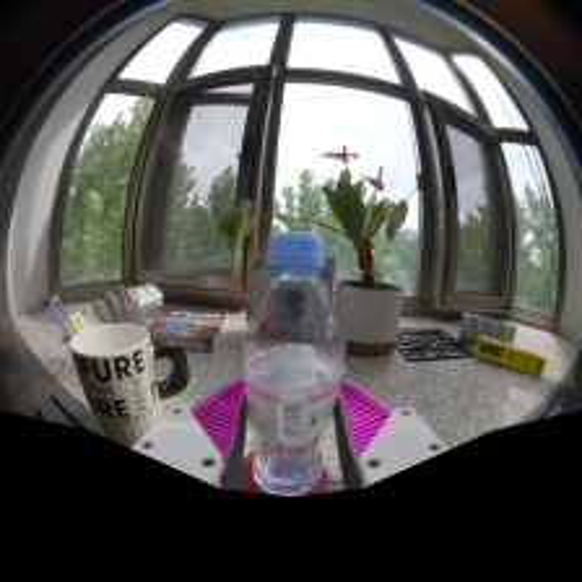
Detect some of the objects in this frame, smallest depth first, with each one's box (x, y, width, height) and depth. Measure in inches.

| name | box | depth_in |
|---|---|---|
| potted plant | [218, 146, 211, 210] | 18.1 |
| book | [148, 312, 81, 41] | 19.7 |
| black plastic grid | [398, 330, 75, 31] | 21.1 |

